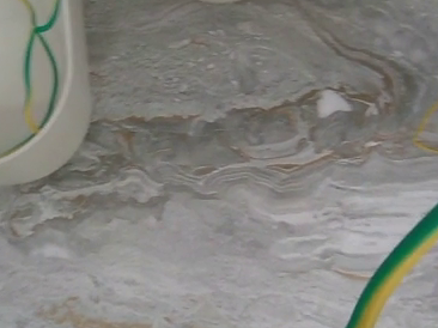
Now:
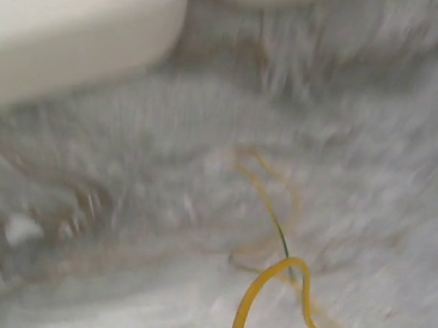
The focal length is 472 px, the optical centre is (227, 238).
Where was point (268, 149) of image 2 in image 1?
out of view
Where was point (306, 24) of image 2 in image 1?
out of view
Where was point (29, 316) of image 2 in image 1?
[338, 187]
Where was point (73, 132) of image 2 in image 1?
[381, 14]
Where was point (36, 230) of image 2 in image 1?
[345, 107]
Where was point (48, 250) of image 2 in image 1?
[356, 127]
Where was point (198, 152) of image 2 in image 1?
out of view
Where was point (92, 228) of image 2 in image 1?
[397, 110]
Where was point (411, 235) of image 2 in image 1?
out of view
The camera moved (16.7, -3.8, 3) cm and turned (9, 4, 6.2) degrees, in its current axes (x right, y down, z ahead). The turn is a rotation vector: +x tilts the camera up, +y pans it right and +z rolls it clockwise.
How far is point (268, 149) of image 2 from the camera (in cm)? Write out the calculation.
Same point in image 1: out of view, so can't triangulate
Estimated depth ≈ 31.9 cm
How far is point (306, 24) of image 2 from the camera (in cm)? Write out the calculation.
Same point in image 1: out of view, so can't triangulate
Estimated depth ≈ 34.4 cm
